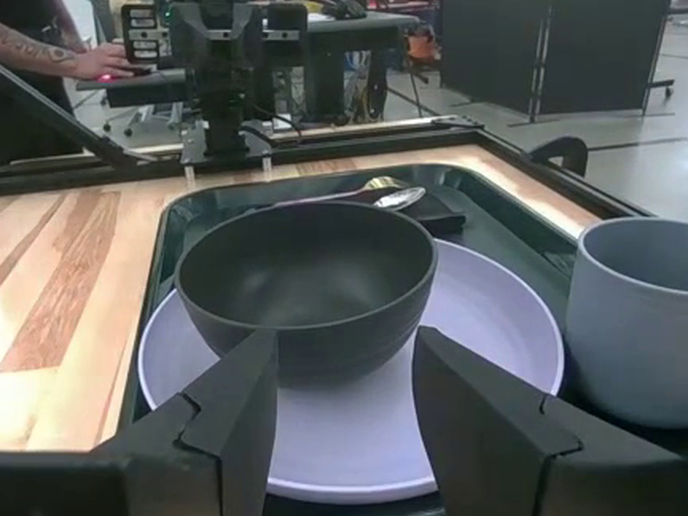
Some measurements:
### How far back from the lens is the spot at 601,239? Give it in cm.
30.8 centimetres

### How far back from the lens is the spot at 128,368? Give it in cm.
33.5 centimetres

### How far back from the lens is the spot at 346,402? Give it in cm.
30.1 centimetres

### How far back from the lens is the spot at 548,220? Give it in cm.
49.6 centimetres

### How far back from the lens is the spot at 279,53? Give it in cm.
54.6 centimetres

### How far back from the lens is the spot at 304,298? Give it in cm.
36.5 centimetres

